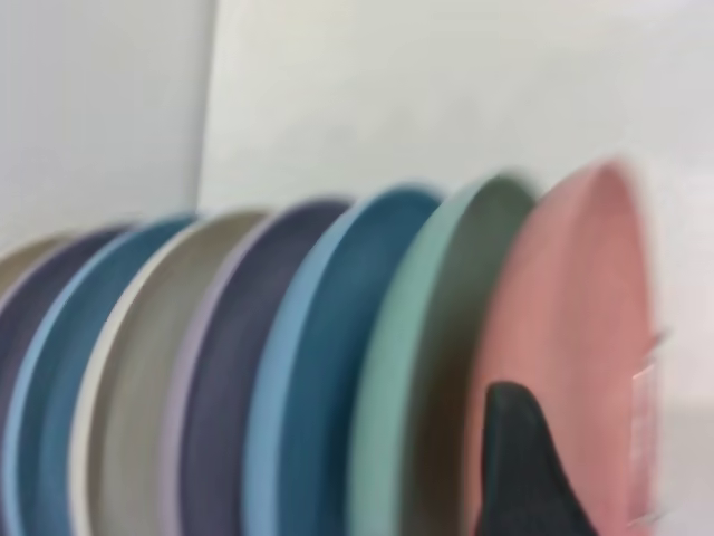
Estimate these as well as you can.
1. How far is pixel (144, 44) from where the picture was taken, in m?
The depth is 0.566 metres.
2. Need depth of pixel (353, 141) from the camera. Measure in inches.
It's about 18.0 inches away.
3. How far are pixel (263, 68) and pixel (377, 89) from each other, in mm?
About 103 millimetres.
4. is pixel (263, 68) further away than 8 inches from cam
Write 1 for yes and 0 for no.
1
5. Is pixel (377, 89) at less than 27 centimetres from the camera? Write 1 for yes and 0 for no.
0
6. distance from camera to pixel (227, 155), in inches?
Estimated at 20.4 inches.
